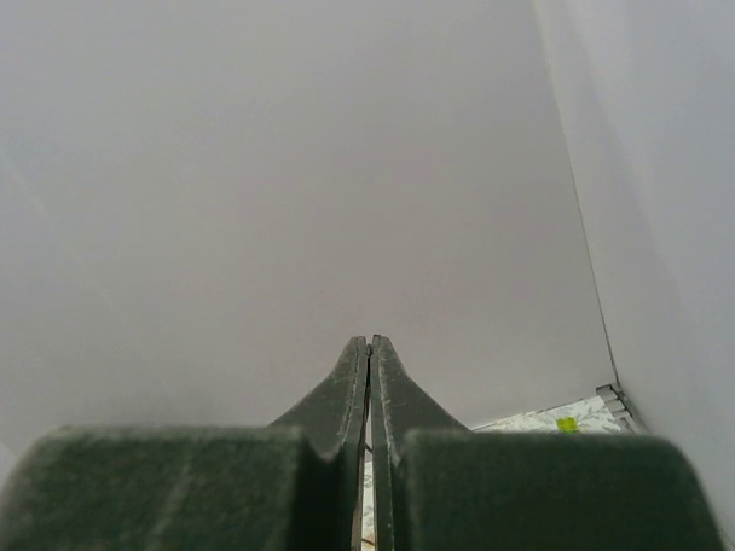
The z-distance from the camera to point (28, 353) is 89.3cm.
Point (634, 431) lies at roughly 79.7cm from the camera.
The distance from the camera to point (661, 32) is 38.5cm.
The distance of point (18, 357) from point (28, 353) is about 2.2cm.
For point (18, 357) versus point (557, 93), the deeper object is point (18, 357).
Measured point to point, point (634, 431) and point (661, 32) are 66.0cm apart.
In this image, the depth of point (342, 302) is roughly 83.9cm.
